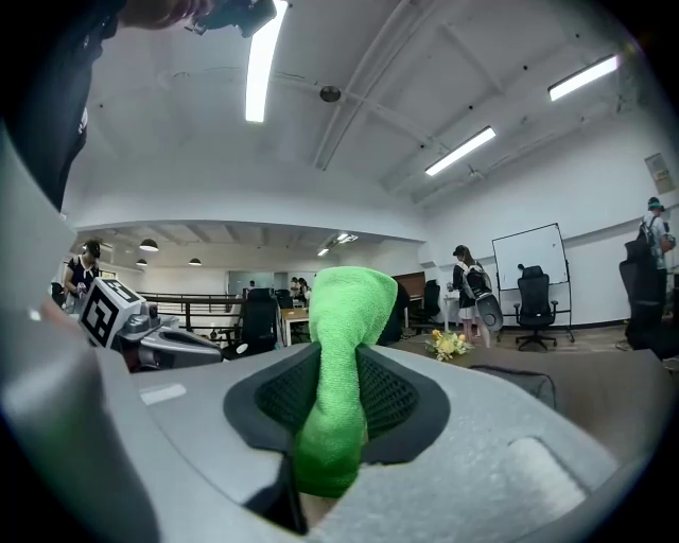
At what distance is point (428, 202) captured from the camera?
345.2 centimetres

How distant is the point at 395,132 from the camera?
6.470ft

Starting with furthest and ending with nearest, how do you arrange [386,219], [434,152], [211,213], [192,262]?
[192,262]
[386,219]
[434,152]
[211,213]

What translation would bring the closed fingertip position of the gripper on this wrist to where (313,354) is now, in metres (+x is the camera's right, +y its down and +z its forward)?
(-0.009, 0.001, -0.018)

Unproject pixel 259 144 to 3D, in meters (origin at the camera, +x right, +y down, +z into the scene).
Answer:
(-1.341, -1.986, 2.100)

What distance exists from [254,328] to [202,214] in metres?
1.789

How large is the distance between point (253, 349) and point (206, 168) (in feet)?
9.245

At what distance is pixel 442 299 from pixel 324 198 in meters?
3.207

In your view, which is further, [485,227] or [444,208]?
[444,208]

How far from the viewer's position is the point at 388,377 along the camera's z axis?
6.6cm

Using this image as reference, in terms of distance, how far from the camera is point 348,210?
2.777 metres

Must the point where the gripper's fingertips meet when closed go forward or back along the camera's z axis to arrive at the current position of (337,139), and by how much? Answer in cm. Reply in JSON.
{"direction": "forward", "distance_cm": 192.1}

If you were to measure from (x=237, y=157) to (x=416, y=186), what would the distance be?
3.544 meters

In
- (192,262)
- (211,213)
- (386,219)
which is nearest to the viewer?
(211,213)

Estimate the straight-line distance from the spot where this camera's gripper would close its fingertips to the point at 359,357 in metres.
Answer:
0.025

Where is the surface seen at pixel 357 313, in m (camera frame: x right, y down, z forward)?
(0.011, 0.033, 0.106)

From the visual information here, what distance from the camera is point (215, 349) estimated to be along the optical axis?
159 mm

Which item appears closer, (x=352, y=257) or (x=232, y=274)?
(x=232, y=274)

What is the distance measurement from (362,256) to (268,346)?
15.217 ft

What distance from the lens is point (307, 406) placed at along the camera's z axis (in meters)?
0.082

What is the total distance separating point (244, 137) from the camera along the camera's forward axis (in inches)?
74.87

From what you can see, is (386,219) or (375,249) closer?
(386,219)

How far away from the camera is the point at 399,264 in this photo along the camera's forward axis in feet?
15.194

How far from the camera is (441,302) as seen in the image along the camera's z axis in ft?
10.379

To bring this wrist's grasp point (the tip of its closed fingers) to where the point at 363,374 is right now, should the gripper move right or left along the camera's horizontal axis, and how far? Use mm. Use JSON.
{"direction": "right", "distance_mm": 21}

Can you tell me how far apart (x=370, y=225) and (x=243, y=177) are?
2344mm

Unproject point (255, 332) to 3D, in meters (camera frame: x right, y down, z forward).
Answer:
(-1.022, 0.803, 1.694)
